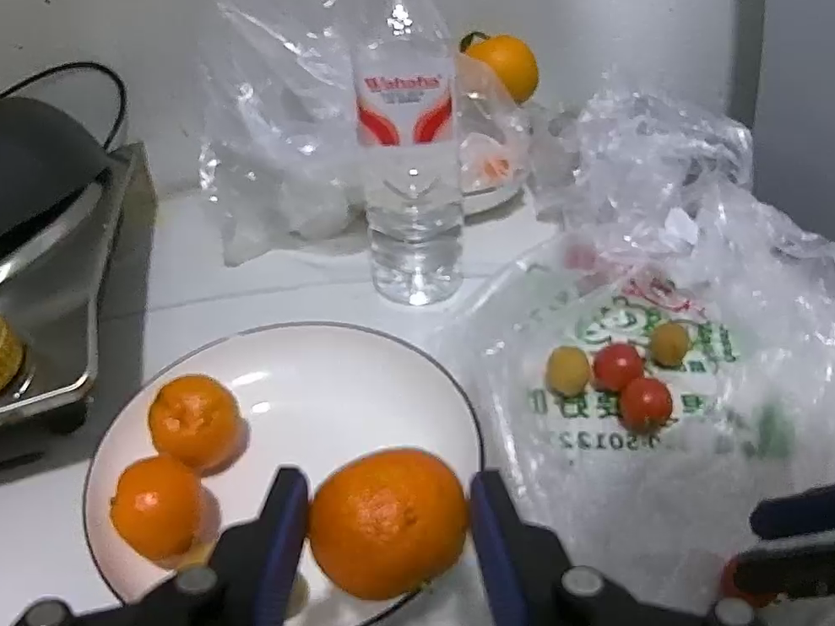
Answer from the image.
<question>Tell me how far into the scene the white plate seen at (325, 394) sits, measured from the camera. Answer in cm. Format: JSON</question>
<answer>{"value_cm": 26.7}</answer>
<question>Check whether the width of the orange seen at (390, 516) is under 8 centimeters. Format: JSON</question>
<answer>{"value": true}</answer>
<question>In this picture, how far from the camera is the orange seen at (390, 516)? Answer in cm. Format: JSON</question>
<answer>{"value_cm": 10.9}</answer>
